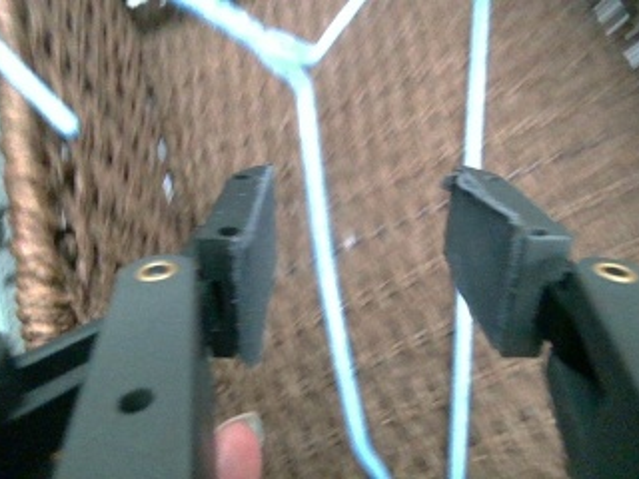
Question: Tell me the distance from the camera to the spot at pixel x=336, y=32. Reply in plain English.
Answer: The photo places the spot at pixel x=336, y=32 at a depth of 24 cm.

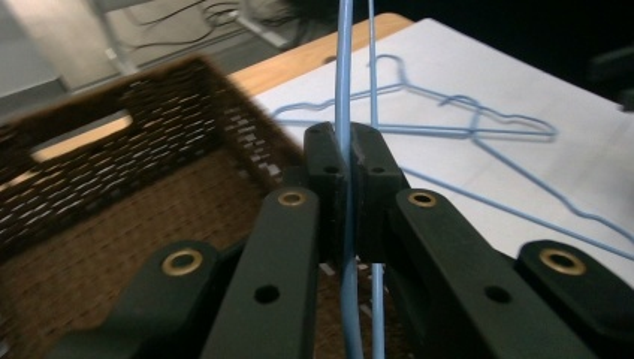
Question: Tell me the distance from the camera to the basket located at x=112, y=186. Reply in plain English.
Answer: The photo places the basket located at x=112, y=186 at a depth of 35 cm.

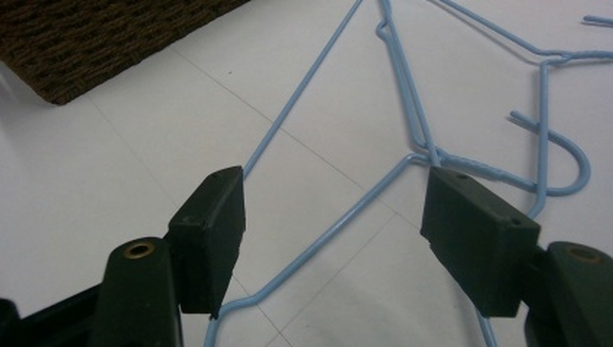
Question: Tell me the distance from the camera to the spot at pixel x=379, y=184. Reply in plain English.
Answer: The photo places the spot at pixel x=379, y=184 at a depth of 20 cm.

